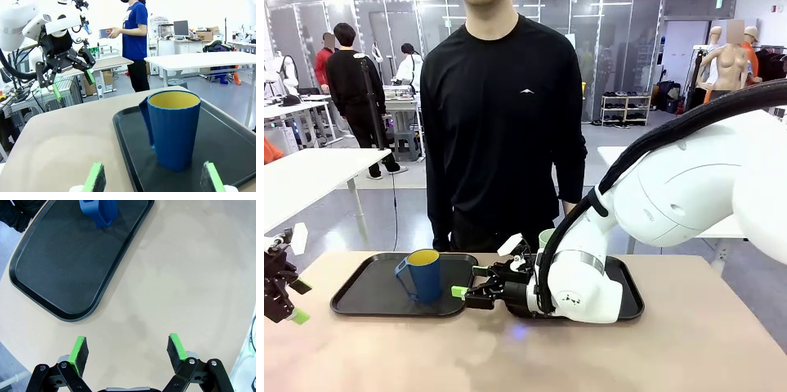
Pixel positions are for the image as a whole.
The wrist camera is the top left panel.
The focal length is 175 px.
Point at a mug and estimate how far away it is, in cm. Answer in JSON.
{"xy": [172, 129], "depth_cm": 25.0}
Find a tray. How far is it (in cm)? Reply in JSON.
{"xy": [239, 158], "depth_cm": 29.5}
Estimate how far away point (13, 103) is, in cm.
121.6
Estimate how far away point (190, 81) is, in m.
3.669
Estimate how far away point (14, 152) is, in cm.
35.2
